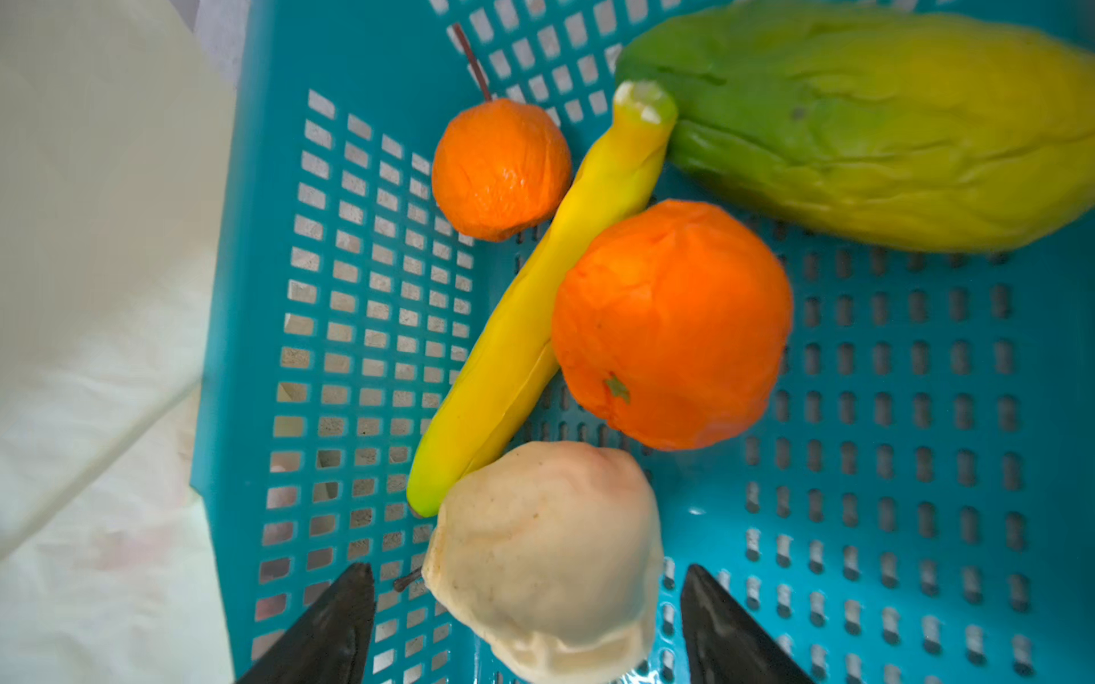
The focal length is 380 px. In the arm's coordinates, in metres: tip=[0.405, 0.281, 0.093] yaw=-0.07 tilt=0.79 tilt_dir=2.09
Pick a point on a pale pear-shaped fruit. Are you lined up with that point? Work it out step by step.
Pale pear-shaped fruit: at (544, 533)
Where the gripper would land, going straight down: (545, 568)
Error right in the picture ~ -0.001 m
Error up in the picture ~ 0.008 m
Picture right, in the arm's axes = (cos(yaw), sin(yaw)) = (cos(-0.07), sin(-0.07)) = (0.998, -0.070)
Picture up, in the arm's axes = (-sin(yaw), cos(yaw)) = (0.070, 0.998)
Move = error right * picture right + error up * picture up = -0.001 * (0.998, -0.070) + 0.008 * (0.070, 0.998) = (0.000, 0.008) m
New position = tip + move = (0.405, 0.281) + (0.000, 0.008) = (0.405, 0.289) m
Distance to move = sqrt(0.000**2 + 0.008**2) = 0.008 m
Lined up (within 0.02 m)? 0.008 < 0.02, so yes
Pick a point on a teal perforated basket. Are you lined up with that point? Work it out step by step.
Teal perforated basket: at (888, 415)
Where the gripper would land, going straight down: (545, 568)
Error right in the picture ~ 0.092 m
Error up in the picture ~ 0.038 m
Picture right, in the arm's axes = (cos(yaw), sin(yaw)) = (cos(-0.07), sin(-0.07)) = (0.998, -0.070)
Picture up, in the arm's axes = (-sin(yaw), cos(yaw)) = (0.070, 0.998)
Move = error right * picture right + error up * picture up = 0.092 * (0.998, -0.070) + 0.038 * (0.070, 0.998) = (0.094, 0.031) m
New position = tip + move = (0.405, 0.281) + (0.094, 0.031) = (0.499, 0.312) m
Distance to move = sqrt(0.094**2 + 0.031**2) = 0.099 m
Lined up (within 0.02 m)? 0.099 >= 0.02, so no
